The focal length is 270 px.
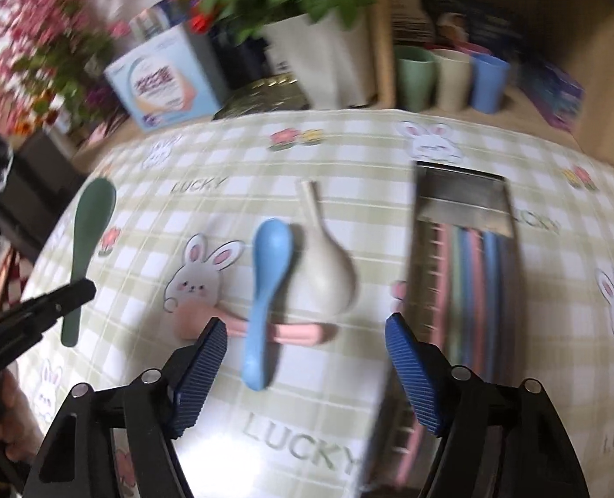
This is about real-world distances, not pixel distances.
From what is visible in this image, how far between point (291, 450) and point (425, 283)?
16.7 centimetres

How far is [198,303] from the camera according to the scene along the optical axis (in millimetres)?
237

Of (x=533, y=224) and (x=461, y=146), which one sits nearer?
(x=533, y=224)

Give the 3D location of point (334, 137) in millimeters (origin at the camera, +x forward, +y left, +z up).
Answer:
(337, -36, 148)

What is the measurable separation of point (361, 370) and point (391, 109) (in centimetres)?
35.7

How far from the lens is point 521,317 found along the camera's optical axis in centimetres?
16.9

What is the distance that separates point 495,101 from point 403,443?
1.688 feet

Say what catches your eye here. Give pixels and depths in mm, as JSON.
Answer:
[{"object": "white spoon", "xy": [331, 271], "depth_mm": 216}, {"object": "blue spoon", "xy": [265, 279], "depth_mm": 223}, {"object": "green spoon", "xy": [90, 236], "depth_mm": 174}, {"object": "pink spoon", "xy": [296, 330], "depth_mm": 196}, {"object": "steel tray", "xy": [461, 192], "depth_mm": 231}]

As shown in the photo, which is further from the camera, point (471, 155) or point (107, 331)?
point (471, 155)

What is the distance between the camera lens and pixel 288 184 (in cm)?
30.1

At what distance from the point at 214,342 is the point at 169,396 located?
0.106 feet

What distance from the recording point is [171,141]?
0.447 metres

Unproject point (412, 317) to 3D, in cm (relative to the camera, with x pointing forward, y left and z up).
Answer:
(19.3, -8.2, -5.2)

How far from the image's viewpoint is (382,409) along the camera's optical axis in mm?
161

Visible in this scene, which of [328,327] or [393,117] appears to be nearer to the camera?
[328,327]

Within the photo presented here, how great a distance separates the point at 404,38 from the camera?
38.8 centimetres

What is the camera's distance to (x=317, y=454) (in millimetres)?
150

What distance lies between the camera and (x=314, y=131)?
0.355m
